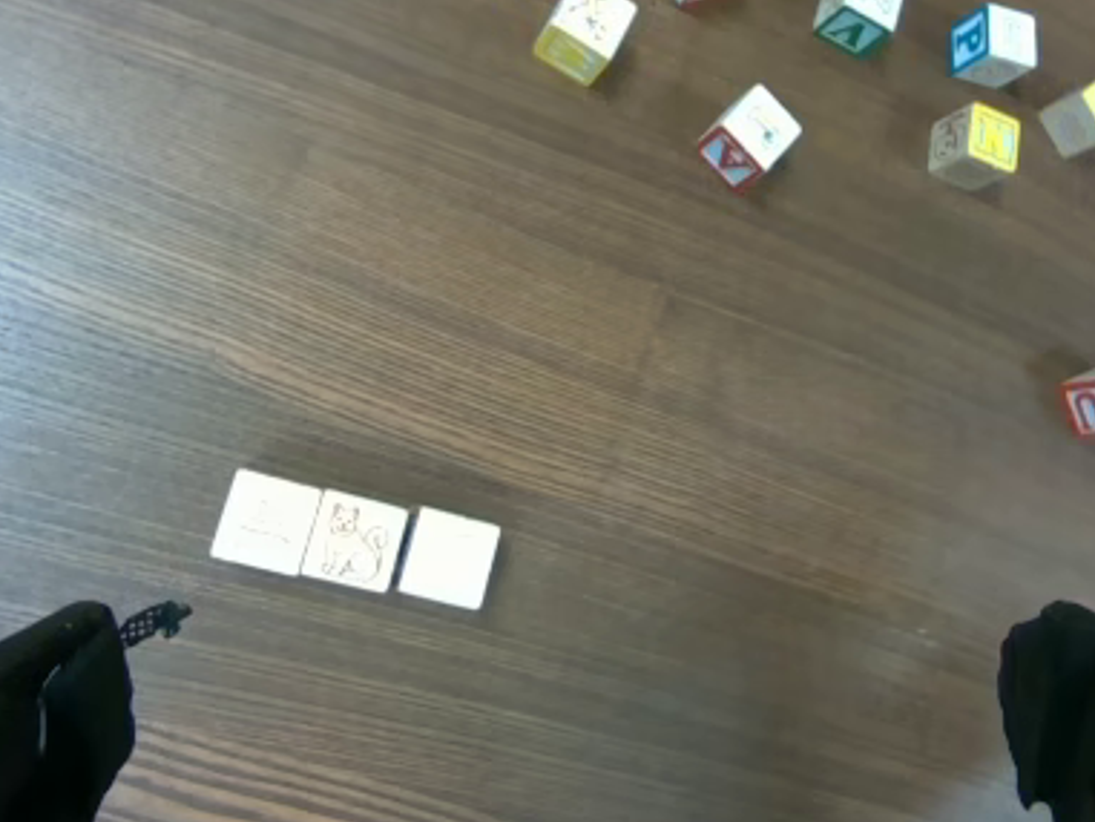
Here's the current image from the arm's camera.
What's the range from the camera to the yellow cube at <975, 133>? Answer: roughly 45.3 centimetres
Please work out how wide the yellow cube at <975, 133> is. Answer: roughly 4.0 centimetres
